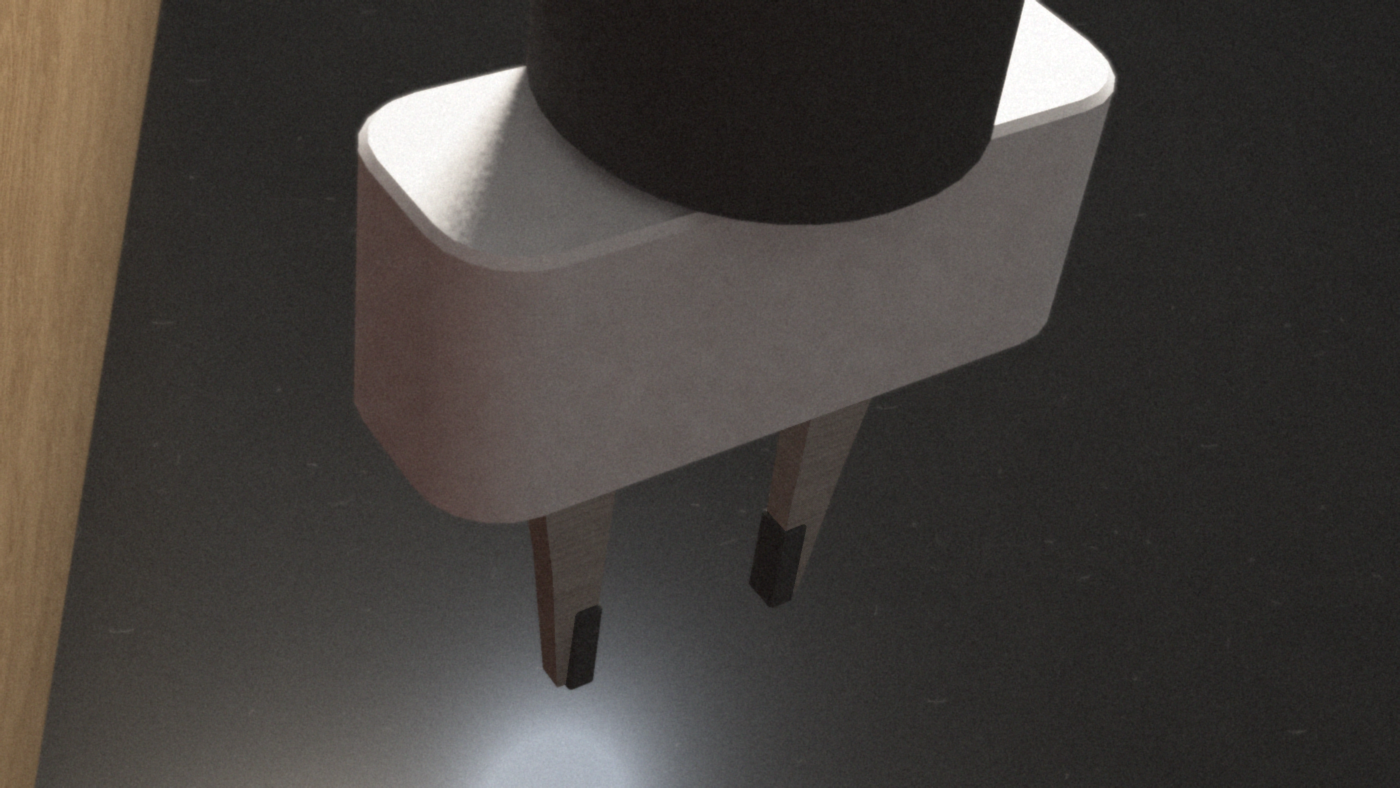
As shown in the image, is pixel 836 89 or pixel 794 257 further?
pixel 794 257

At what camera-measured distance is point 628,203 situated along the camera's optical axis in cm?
31.3

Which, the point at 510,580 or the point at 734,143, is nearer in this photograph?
the point at 734,143

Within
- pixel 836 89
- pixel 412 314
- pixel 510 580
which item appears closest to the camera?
pixel 836 89

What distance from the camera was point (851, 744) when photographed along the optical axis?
142.2 cm

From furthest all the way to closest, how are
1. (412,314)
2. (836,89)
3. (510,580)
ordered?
1. (510,580)
2. (412,314)
3. (836,89)

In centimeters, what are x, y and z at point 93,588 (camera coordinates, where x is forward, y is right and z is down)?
(136.0, -38.4, 12.3)

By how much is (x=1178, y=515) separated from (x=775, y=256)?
4.496ft

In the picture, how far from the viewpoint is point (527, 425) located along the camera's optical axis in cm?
32.0

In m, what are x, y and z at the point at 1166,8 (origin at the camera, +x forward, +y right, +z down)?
(2.133, 0.463, -0.383)

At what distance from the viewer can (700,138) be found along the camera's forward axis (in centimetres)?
30.2

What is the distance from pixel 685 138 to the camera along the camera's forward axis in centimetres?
30.3

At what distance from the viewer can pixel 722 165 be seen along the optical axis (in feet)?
0.998

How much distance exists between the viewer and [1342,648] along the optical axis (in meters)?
1.593

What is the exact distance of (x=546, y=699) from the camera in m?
1.387

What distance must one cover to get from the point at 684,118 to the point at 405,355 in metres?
0.058

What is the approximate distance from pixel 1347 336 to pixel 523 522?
2.569 ft

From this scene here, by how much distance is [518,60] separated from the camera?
1.826 meters

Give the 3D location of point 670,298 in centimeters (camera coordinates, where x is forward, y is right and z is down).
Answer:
(32.0, -0.4, -1.4)

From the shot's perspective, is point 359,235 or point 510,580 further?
point 510,580

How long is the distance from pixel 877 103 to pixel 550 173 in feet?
0.166

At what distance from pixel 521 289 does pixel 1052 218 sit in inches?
4.15
